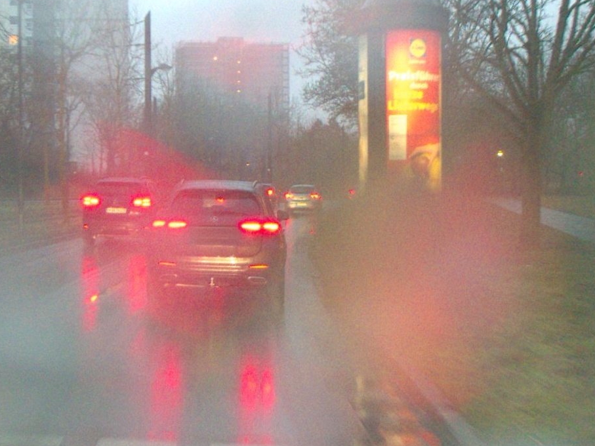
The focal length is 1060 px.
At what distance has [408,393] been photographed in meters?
8.50

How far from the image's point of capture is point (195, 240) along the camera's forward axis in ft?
42.6

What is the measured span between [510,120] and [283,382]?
11845 millimetres

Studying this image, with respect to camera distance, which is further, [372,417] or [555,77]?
[555,77]

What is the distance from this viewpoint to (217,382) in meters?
13.0

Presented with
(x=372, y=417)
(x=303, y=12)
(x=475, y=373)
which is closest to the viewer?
(x=372, y=417)

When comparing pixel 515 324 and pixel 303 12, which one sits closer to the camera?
pixel 515 324

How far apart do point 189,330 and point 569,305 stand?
4.44 m

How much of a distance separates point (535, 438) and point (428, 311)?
5273 mm

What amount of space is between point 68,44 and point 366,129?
1612 centimetres

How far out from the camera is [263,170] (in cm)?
1318

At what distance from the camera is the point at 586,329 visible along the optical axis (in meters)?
10.5

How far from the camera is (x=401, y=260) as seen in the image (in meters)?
18.4

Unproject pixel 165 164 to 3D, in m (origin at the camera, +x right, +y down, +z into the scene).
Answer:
(-1.64, -0.69, 13.10)

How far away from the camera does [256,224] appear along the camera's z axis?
13.2 m

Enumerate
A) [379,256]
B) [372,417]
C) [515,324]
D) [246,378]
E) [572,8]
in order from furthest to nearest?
1. [572,8]
2. [379,256]
3. [246,378]
4. [515,324]
5. [372,417]

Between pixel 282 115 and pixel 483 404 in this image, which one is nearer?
pixel 483 404

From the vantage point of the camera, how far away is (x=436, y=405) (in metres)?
7.89

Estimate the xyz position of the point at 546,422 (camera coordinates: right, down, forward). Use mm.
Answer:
(1596, 1226, 7078)

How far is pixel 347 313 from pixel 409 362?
163 inches

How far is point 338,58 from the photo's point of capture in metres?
21.5

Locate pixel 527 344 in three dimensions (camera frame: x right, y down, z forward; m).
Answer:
(2.08, 1.04, 9.93)

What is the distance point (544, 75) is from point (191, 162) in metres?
13.3
